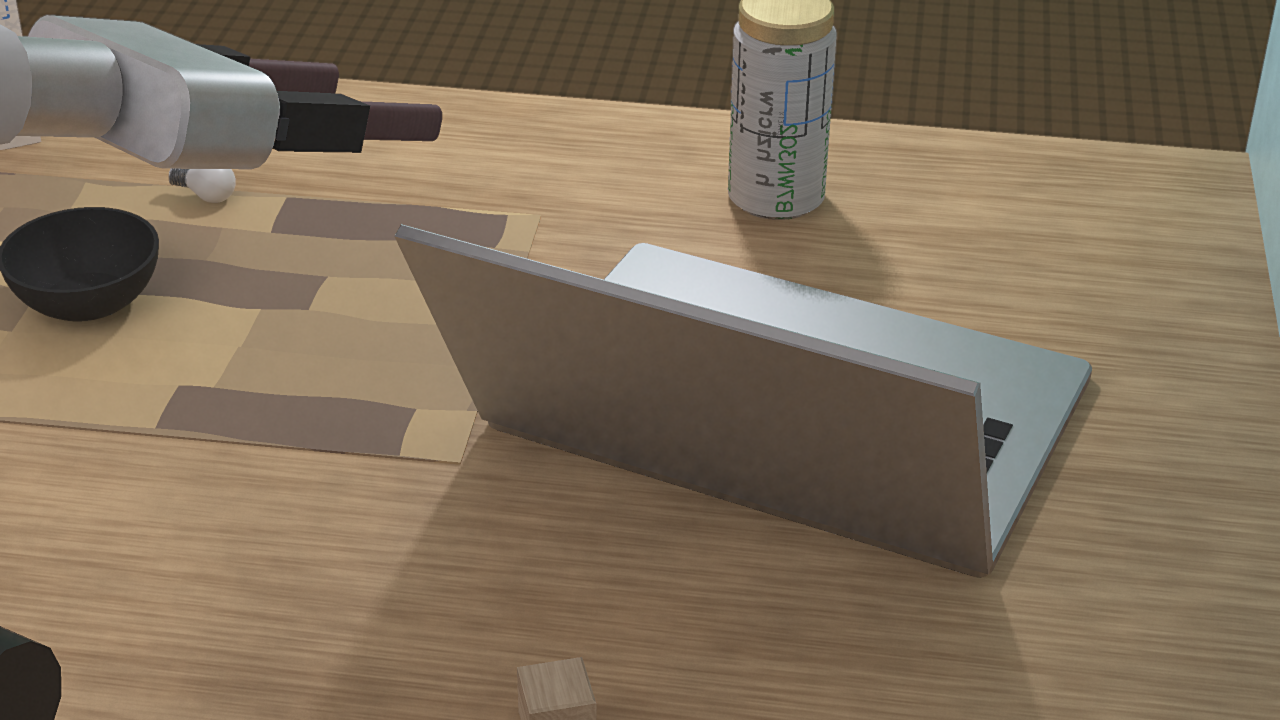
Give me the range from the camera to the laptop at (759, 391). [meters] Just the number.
1.07
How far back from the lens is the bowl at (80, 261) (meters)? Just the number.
1.38
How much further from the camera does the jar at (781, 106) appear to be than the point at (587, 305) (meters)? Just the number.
0.33
